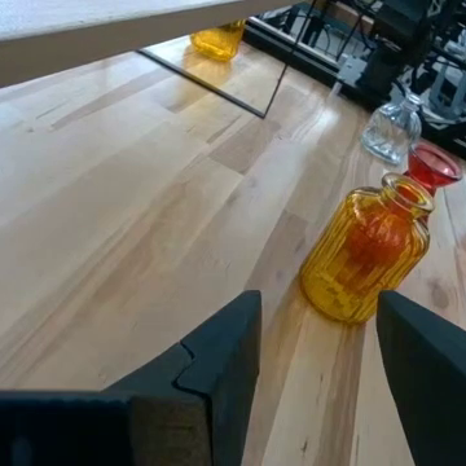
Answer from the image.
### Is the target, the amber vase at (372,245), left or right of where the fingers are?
right

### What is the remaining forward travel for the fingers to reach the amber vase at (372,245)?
136 mm

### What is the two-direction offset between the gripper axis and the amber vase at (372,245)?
right 39 mm and down 35 mm

